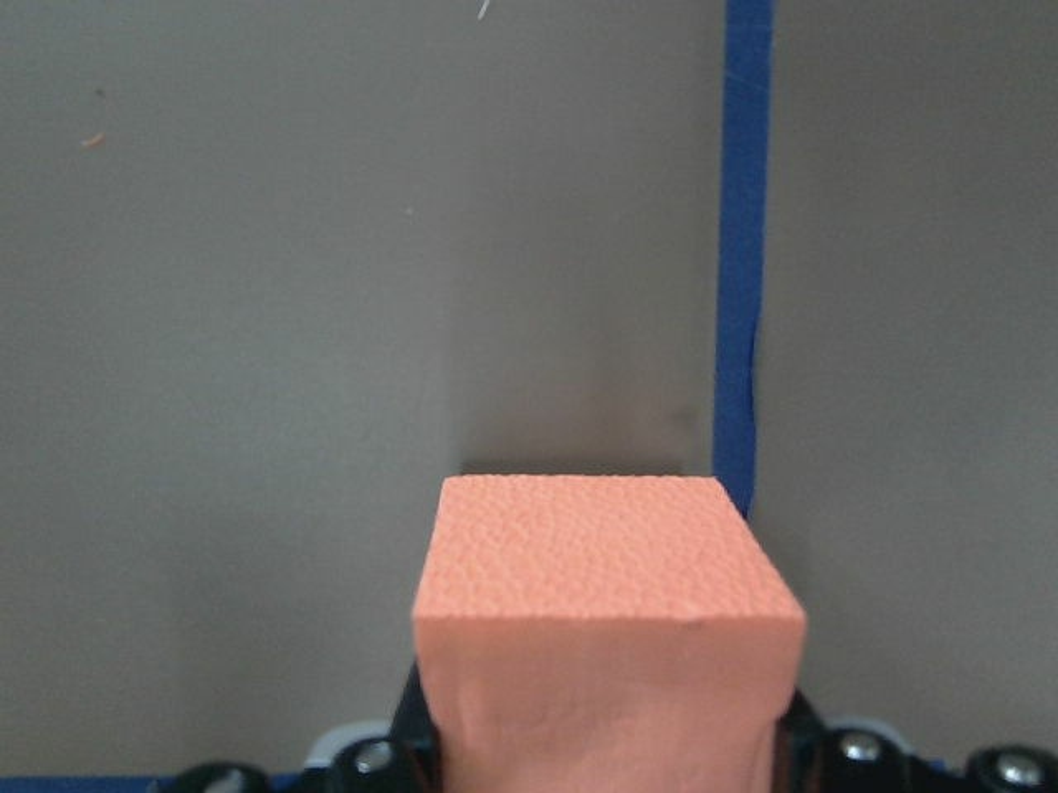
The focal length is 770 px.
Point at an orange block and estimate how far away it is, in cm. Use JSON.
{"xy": [612, 628], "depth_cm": 11.5}
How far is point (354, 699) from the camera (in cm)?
18.3
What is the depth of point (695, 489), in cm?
15.7
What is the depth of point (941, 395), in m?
0.172
